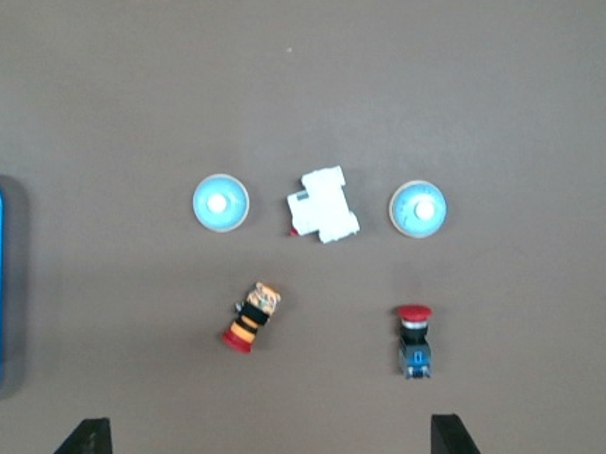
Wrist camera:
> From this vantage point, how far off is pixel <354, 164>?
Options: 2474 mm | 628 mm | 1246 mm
628 mm
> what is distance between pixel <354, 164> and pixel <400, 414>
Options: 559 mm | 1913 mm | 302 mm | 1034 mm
302 mm
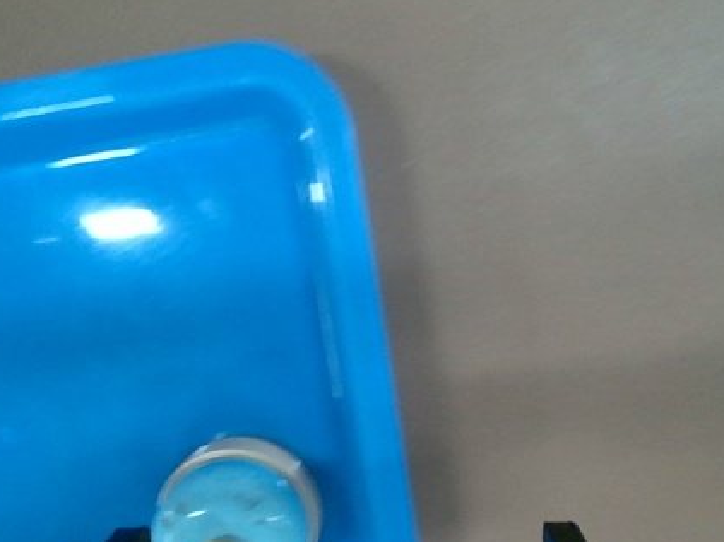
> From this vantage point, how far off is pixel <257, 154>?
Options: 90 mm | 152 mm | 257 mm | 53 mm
257 mm
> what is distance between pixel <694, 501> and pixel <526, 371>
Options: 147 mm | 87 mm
87 mm
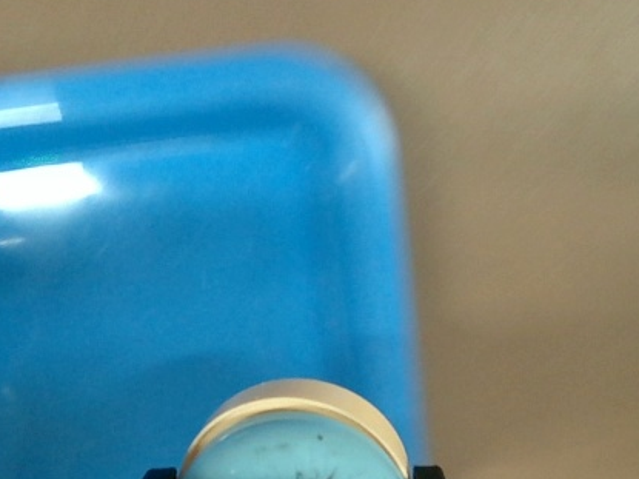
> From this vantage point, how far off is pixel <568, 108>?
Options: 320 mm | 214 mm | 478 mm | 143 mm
214 mm
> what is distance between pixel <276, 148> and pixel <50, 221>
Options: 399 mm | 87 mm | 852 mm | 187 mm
87 mm
